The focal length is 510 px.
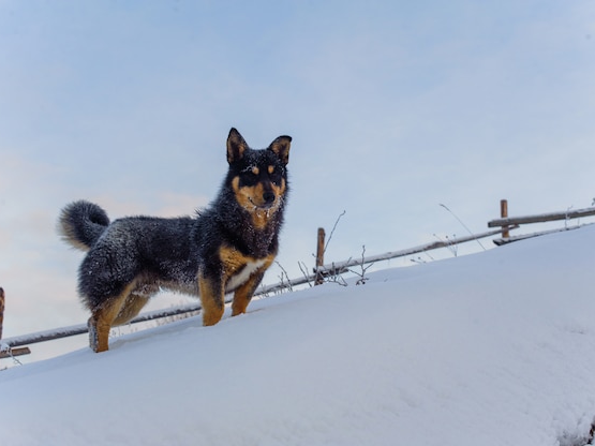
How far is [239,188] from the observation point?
428 cm

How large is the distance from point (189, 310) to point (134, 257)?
12.4ft

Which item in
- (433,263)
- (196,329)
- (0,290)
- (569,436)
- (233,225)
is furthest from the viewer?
(0,290)

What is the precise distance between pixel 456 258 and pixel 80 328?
642cm

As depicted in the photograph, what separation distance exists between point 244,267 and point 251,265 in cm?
6

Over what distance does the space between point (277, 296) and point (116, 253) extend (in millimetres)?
1700

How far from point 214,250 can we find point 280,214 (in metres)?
0.69

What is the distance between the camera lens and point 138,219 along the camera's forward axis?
5045 mm

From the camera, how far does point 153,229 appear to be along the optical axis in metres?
4.88

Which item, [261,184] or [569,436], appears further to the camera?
[261,184]

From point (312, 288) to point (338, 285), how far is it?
0.99ft

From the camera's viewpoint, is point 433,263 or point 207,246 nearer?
point 207,246

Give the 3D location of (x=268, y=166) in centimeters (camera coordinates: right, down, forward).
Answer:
(-24, -47, 426)

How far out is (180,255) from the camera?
4.69m

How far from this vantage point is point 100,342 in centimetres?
453

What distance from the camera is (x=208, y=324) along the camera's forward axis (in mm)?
4060

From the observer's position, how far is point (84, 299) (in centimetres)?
463

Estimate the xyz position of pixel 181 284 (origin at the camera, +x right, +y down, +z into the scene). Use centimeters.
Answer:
(-108, 58, 476)

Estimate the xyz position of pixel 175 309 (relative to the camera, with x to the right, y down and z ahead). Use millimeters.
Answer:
(-2000, 1412, 8342)

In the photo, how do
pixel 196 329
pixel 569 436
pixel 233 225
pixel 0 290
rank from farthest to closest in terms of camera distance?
pixel 0 290
pixel 233 225
pixel 196 329
pixel 569 436

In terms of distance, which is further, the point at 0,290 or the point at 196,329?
the point at 0,290

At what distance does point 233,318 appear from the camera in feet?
12.3

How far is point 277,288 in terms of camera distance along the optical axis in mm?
8508
